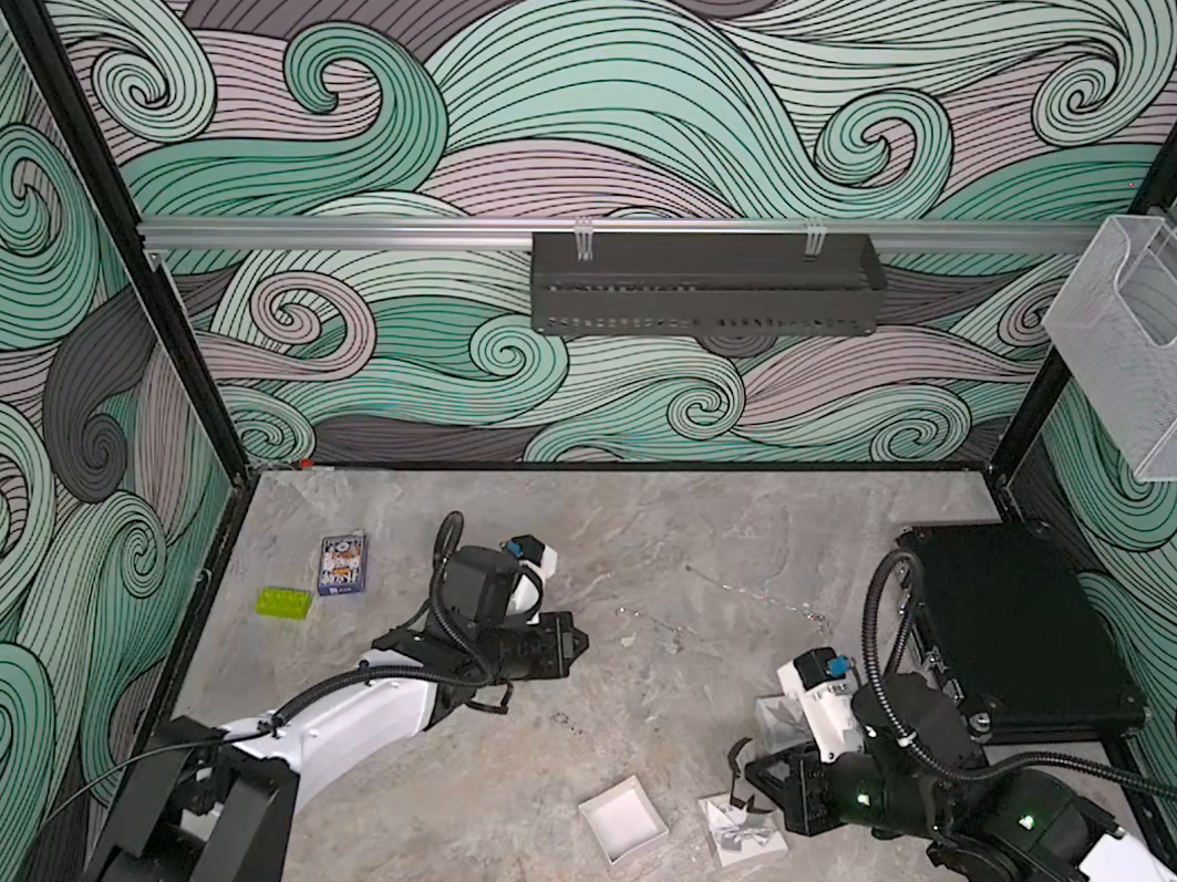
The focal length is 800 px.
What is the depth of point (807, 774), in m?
0.651
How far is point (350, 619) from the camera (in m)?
1.070
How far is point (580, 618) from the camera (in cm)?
106.2
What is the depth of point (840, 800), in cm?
64.3
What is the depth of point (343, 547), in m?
1.115
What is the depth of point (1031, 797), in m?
0.539
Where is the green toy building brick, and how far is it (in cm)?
(270, 603), 105.4 cm
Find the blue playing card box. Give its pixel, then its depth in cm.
(342, 556), 110.5 cm
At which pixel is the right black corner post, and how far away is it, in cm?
(1025, 419), 118.8 cm
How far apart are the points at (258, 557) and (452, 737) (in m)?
0.405
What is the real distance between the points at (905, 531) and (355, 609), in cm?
74.3
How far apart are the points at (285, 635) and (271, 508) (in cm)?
22.9
